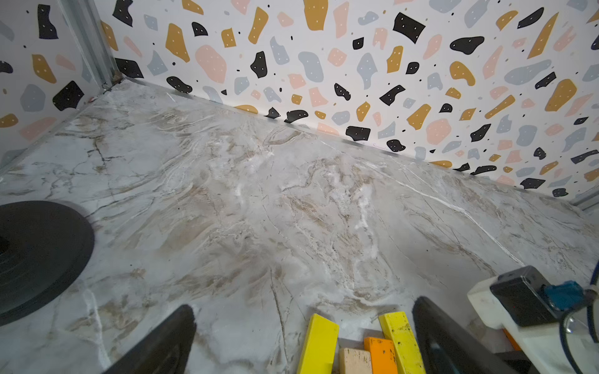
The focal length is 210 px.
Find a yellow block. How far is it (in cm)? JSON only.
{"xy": [317, 359], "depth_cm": 20.3}
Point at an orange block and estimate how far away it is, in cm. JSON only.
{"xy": [381, 349], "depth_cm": 22.3}
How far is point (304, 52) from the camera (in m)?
0.382
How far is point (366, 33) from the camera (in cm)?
35.6
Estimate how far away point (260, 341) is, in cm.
21.3
